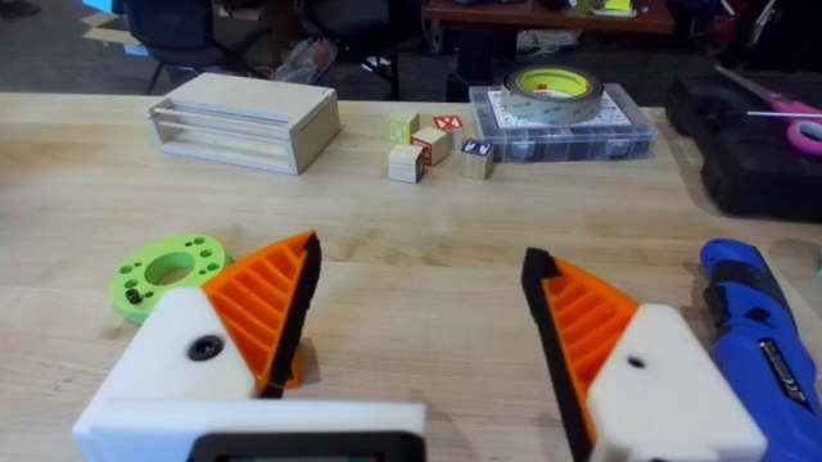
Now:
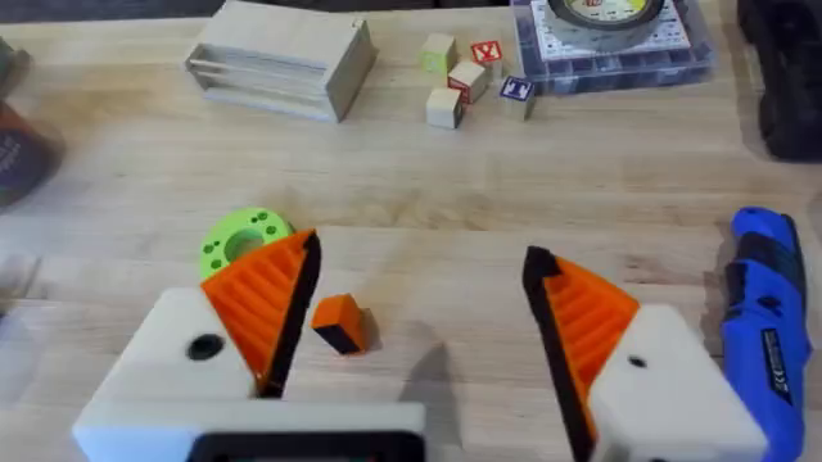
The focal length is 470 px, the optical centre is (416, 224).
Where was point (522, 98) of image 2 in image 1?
[482, 153]
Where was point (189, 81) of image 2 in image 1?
[149, 135]
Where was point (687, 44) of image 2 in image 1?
[629, 123]
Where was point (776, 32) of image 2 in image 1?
[702, 116]
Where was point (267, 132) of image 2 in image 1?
[221, 180]
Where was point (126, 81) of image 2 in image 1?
[81, 136]
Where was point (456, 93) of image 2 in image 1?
[418, 148]
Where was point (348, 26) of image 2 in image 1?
[317, 93]
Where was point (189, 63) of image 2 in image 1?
[153, 111]
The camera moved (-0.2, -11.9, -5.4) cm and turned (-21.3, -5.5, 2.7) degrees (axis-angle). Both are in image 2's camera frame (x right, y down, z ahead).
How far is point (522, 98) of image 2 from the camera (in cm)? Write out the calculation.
In image 1: (482, 153)
Lens distortion: small
Corrected for the turn = (482, 153) rotated by (21.3, 5.5, -2.7) degrees = (534, -55)
Shift in y = -55 - 98 = -153 px
Pixels from centre = -55 - 224 = -279 px
Depth = (focal length * move down - pixels from centre * move ahead) / shift = (470 * (-11.9) - (-279) * (-5.4)) / (-153) = (-5593 - 1506.6) / (-153) = -7099.6 / (-153) = 46.4 cm
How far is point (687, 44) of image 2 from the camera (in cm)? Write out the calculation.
In image 1: (629, 123)
Lens distortion: small
Corrected for the turn = (629, 123) rotated by (21.3, 5.5, -2.7) degrees = (721, -114)
Shift in y = -114 - 44 = -158 px
Pixels from centre = -114 - 224 = -338 px
Depth = (focal length * move down - pixels from centre * move ahead) / shift = (470 * (-11.9) - (-338) * (-5.4)) / (-158) = (-5593 - 1825.2) / (-158) = -7418.2 / (-158) = 47.0 cm
